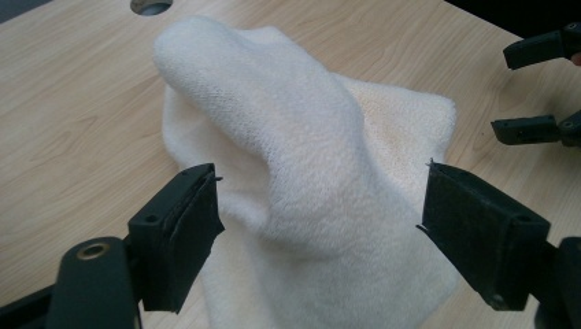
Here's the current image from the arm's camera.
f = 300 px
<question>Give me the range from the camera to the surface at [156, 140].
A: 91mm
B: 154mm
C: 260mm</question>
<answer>C</answer>
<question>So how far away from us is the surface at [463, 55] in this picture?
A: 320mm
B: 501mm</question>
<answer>A</answer>
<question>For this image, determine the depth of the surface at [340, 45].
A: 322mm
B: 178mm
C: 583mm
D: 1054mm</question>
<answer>A</answer>
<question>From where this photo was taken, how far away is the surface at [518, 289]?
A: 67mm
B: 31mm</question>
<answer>A</answer>
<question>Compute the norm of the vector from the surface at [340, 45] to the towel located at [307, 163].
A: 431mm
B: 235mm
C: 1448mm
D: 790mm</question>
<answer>B</answer>
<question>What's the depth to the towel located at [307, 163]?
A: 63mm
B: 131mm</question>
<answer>B</answer>
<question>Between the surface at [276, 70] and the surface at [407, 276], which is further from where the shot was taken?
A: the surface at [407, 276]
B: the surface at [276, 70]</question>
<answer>B</answer>
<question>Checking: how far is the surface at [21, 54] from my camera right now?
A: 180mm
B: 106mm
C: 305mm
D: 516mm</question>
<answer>C</answer>
